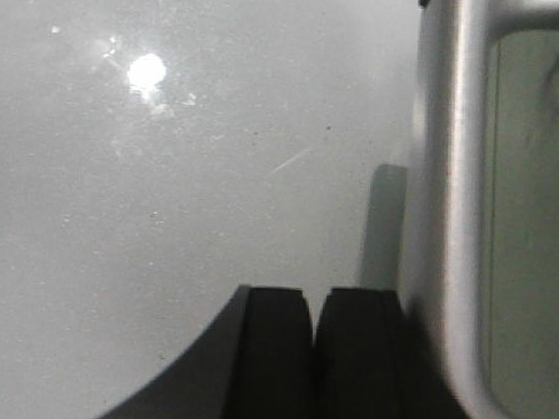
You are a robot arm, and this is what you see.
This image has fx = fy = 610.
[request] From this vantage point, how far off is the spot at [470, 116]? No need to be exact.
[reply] 0.12 m from the camera.
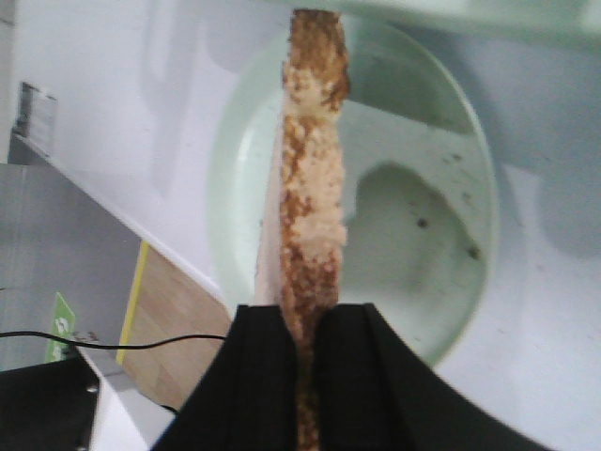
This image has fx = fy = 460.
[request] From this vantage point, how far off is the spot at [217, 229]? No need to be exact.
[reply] 0.28 m from the camera.
